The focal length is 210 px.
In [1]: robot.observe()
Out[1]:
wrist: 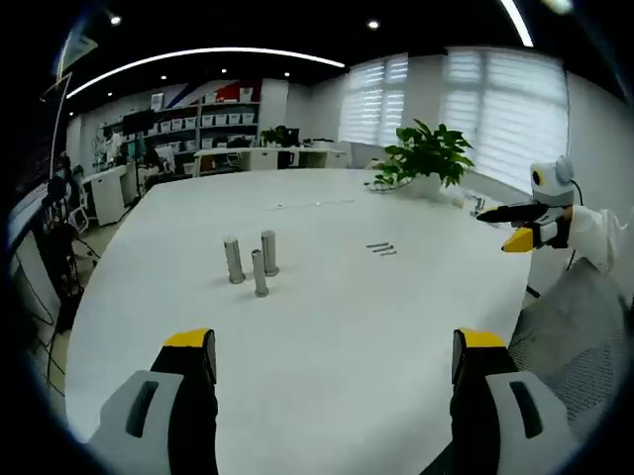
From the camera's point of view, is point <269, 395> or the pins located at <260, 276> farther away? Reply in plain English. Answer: The farther one is the pins located at <260, 276>.
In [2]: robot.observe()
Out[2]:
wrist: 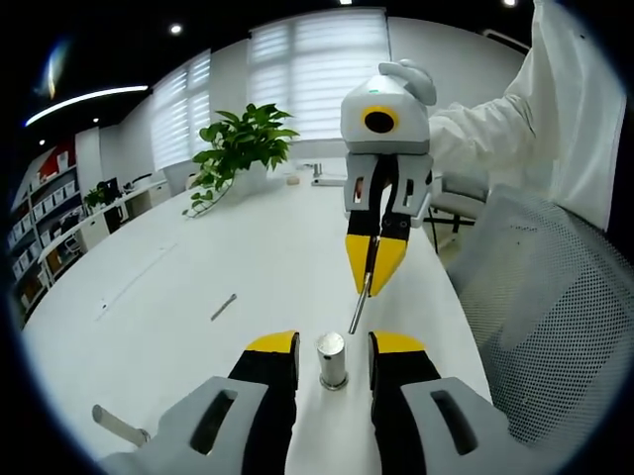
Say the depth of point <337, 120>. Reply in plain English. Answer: Approximately 203.6 centimeters.
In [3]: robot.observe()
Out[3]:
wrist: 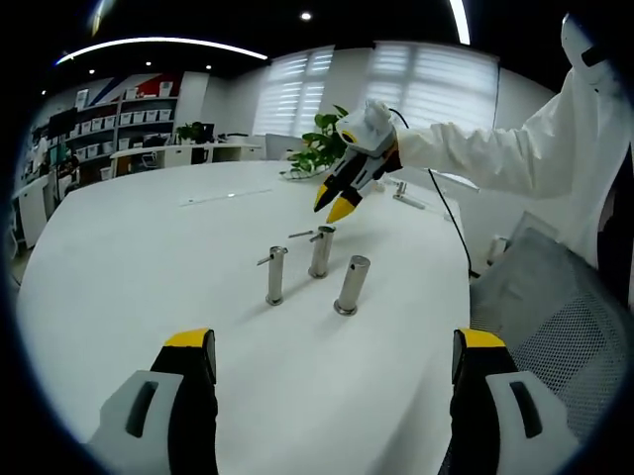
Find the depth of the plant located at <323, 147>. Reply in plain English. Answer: Close to 83.9 centimeters.
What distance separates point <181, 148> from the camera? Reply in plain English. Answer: About 198.4 centimeters.
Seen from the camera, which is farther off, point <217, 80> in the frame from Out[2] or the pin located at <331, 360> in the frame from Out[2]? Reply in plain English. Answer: I'd go with point <217, 80> in the frame from Out[2].
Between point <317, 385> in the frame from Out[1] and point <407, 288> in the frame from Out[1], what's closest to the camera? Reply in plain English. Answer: It's point <317, 385> in the frame from Out[1].
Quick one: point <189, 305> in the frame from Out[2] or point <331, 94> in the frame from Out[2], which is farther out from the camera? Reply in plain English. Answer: That would be point <331, 94> in the frame from Out[2].
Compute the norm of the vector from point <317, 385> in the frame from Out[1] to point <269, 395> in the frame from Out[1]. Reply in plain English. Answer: My estimate is 4.7 centimeters.
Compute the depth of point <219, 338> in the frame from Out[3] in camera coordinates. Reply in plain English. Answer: 15.2 centimeters from the camera.
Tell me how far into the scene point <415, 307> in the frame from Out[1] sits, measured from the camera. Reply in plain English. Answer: Approximately 27.0 centimeters.
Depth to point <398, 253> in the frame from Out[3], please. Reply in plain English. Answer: Maybe 38.3 centimeters.
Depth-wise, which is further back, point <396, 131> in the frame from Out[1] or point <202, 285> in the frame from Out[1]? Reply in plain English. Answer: Point <396, 131> in the frame from Out[1] is the farther one.
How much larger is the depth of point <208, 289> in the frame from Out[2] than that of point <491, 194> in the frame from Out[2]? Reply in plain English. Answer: Estimated 4.0 centimeters.
